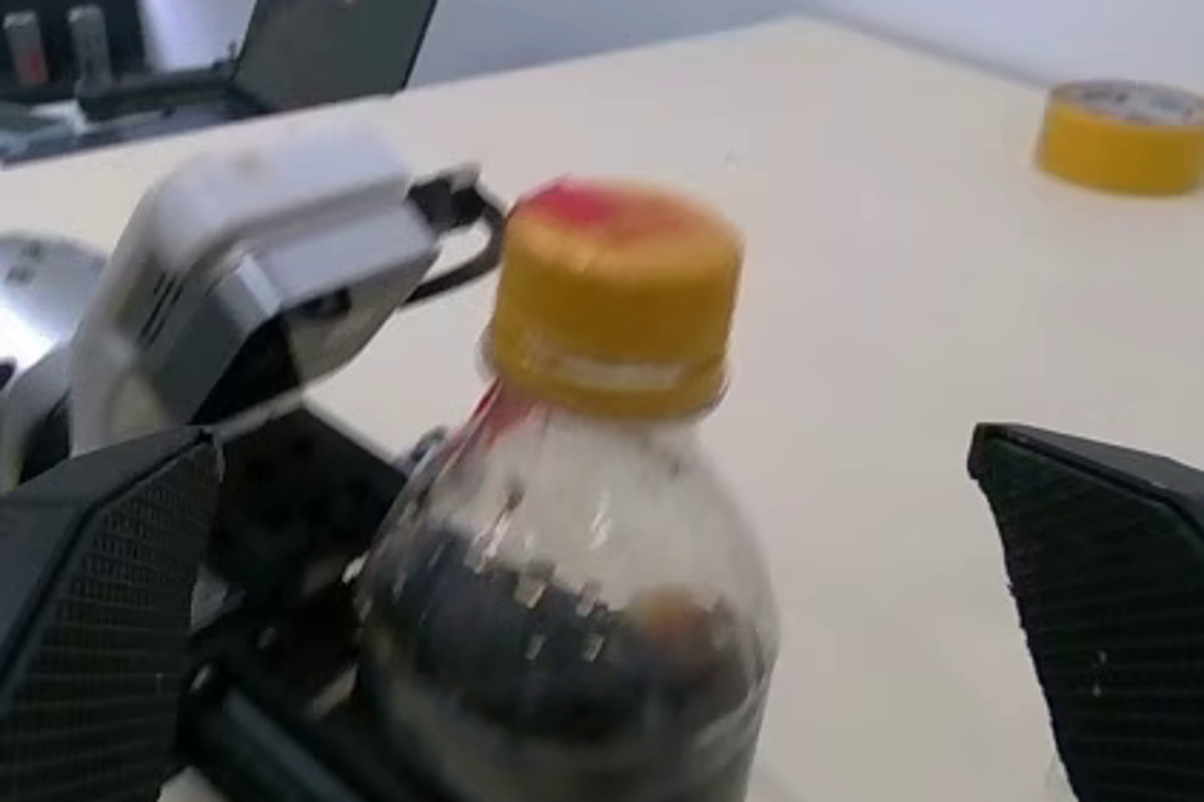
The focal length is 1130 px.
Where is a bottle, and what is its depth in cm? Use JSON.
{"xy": [640, 717], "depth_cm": 14.7}
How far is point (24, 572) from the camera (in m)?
0.070
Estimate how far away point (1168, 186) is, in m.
0.585
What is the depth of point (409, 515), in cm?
16.5
